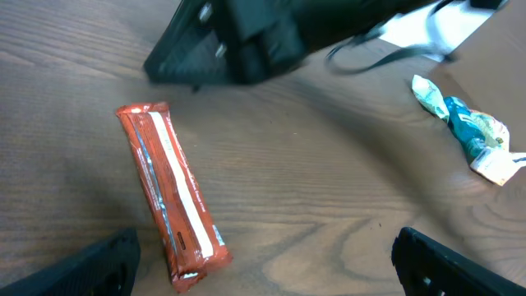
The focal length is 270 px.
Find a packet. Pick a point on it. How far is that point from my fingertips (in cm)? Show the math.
Where the fingertips would meet: at (261, 243), depth ~ 9.5 cm
Packet: at (198, 254), depth ~ 21.0 cm
Forward = object depth - fingertip depth = 21.0 - 9.5 = 11.5 cm
Right of the fingertips ~ -5.1 cm
Down from the fingertips ~ 5.0 cm
Total distance = sqrt(forward**2 + right**2 + down**2) = sqrt(11.5**2 + (-5.1)**2 + 5.0**2) = 13.5 cm
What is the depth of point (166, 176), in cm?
23.3
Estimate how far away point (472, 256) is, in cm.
40.0
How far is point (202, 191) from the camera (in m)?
0.260
